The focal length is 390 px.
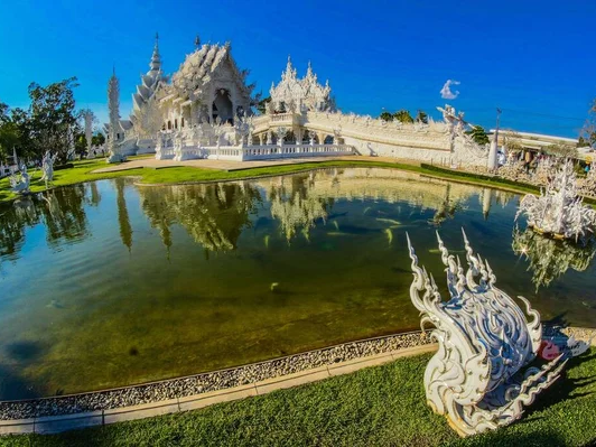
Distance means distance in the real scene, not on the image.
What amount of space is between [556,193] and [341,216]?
28.3 feet

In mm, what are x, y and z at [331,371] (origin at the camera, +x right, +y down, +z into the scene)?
(550, 2443, 6375)

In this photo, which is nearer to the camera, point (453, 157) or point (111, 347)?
point (111, 347)

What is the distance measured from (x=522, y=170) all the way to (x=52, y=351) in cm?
3219

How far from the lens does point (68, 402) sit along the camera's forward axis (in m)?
5.92

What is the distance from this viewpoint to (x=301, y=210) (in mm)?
17881

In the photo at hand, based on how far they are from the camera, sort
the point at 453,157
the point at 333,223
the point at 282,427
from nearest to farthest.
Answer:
the point at 282,427 < the point at 333,223 < the point at 453,157

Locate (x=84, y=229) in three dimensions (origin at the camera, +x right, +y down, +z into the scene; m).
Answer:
(-8.51, 0.22, 15.78)

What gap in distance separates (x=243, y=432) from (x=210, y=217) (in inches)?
483

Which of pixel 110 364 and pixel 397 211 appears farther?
pixel 397 211

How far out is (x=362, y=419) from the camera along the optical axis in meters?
5.21

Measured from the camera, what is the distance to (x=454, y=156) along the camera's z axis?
1325 inches

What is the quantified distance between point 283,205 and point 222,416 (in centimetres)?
1386

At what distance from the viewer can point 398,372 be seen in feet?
20.3

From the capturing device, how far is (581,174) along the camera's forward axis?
114ft

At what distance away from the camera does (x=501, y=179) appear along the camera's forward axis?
2670cm

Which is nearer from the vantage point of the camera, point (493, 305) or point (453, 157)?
point (493, 305)

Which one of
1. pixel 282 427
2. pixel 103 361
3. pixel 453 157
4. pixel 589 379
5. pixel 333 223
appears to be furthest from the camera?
pixel 453 157

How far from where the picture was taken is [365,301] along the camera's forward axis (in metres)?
9.44

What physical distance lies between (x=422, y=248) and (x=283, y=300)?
241 inches

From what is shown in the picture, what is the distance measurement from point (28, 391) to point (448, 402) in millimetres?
6526

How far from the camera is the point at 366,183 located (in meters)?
25.2

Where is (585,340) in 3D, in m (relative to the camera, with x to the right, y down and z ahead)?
(5.64, 2.29, 7.38)
